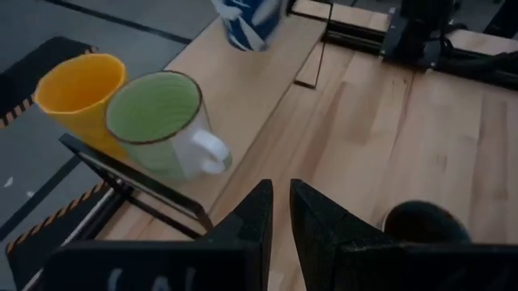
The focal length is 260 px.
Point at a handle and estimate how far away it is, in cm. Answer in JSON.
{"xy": [213, 169], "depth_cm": 27.2}
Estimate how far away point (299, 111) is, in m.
0.545
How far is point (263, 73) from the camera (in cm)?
39.8
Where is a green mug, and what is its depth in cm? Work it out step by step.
Position in the image: (157, 118)
Edge pixels: (139, 78), (188, 180)
Apparent size = sqrt((188 - 139)^2 + (180 - 78)^2) = 113 px
True size: about 11.1 cm
Distance from the camera = focal length * true size / apparent size = 260 * 11.1 / 113 = 25.5 cm
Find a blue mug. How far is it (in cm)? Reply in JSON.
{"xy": [251, 16], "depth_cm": 30.7}
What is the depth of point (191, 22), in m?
2.225
